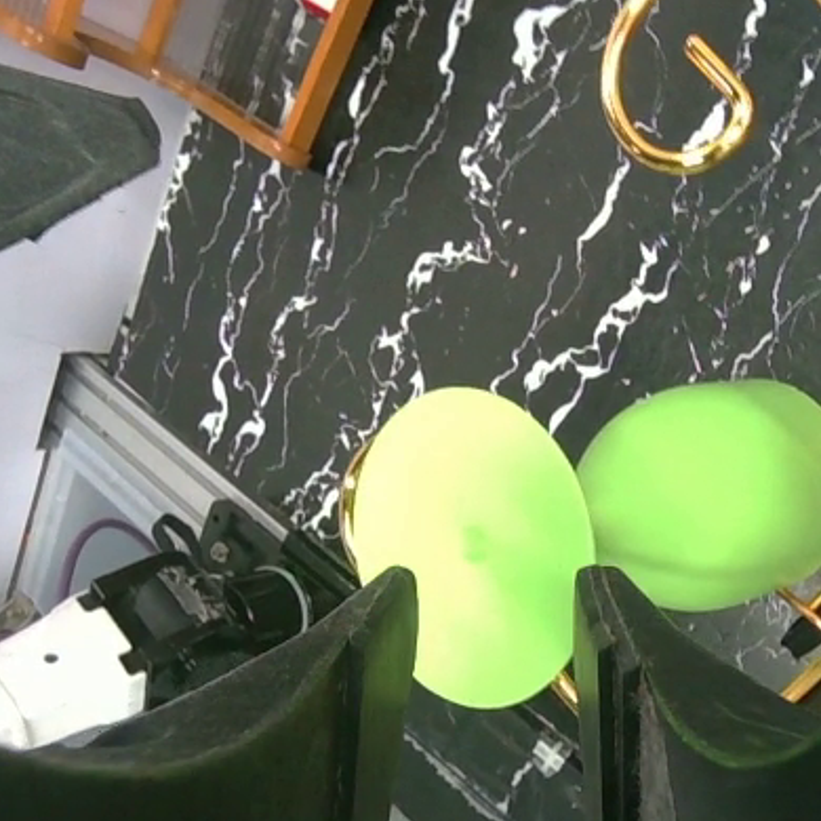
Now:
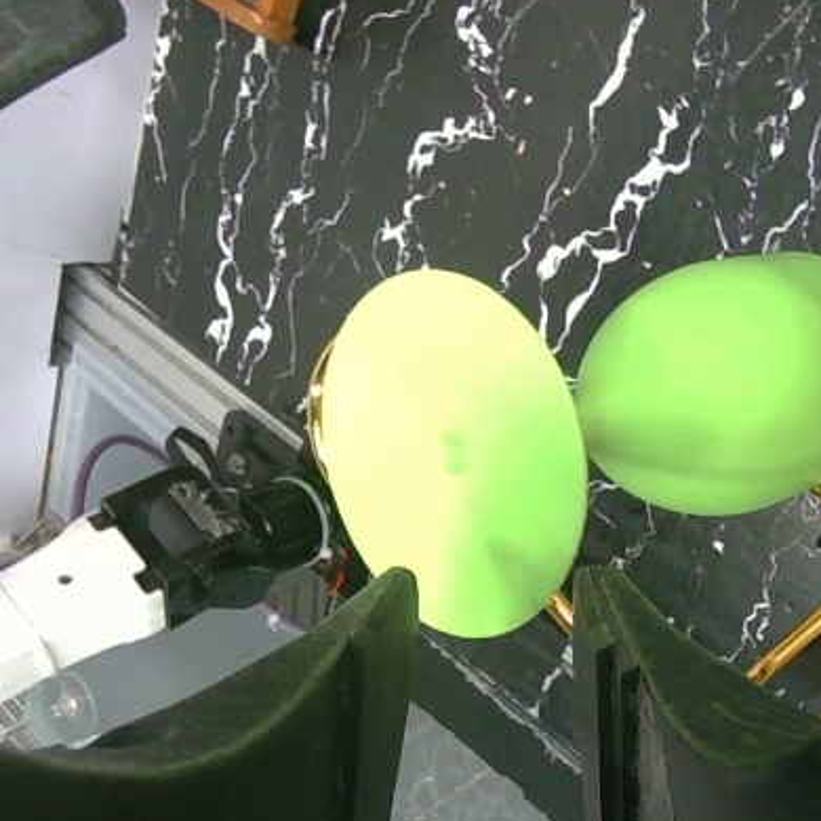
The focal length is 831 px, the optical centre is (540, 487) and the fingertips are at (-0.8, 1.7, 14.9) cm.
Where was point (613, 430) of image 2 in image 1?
[605, 529]
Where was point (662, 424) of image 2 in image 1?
[649, 526]
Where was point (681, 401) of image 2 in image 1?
[666, 507]
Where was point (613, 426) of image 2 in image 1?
[605, 526]
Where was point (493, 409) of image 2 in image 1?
[515, 509]
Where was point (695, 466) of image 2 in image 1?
[678, 564]
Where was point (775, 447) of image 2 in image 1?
[748, 550]
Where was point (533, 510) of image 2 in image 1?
[541, 597]
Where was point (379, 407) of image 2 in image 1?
[412, 503]
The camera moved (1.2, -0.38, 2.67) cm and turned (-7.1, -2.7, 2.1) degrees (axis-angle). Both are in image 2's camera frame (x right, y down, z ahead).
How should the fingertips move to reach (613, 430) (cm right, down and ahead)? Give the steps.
Match in image 1: (605, 529)
Lens distortion: small
Corrected for the turn = (605, 529) rotated by (7.1, 2.7, -2.1) degrees = (644, 423)
Shift in x = 644 - 613 = 31 px
Pixels from centre = 644 - 540 = 104 px
Depth = (focal length * move right - pixels from centre * move ahead) / shift = (831 * 1.2 - 104 * 2.67) / 31 = (997.2 - 277.68) / 31 = 719.52 / 31 = 23.2 cm
Right of the camera = (x - centre x) * depth / focal length = (613 - 540) * 23.2 / 831 = 2.0 cm
Down from the camera = (y - centre y) * depth / focal length = (430 - 487) * 23.2 / 831 = -1.6 cm
Offset = (right, down, depth) - fingertips = (2.0, -1.6, 23.2) - (-0.8, 1.7, 14.9) = (2.8, -3.3, 8.3) cm
Between the fingers? no
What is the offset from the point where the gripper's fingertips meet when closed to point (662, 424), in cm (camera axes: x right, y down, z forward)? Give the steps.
Match in image 1: (649, 526)
Lens distortion: small
Corrected for the turn = (649, 526) rotated by (7.1, 2.7, -2.1) degrees = (689, 418)
Shift in x = 689 - 662 = 27 px
Pixels from centre = 689 - 540 = 149 px
Depth = (focal length * move right - pixels from centre * move ahead) / shift = (831 * 1.2 - 149 * 2.67) / 27 = (997.2 - 397.83) / 27 = 599.37 / 27 = 22.2 cm
Right of the camera = (x - centre x) * depth / focal length = (662 - 540) * 22.2 / 831 = 3.3 cm
Down from the camera = (y - centre y) * depth / focal length = (424 - 487) * 22.2 / 831 = -1.7 cm
Offset = (right, down, depth) - fingertips = (3.3, -1.7, 22.2) - (-0.8, 1.7, 14.9) = (4.1, -3.4, 7.3) cm
Between the fingers? no
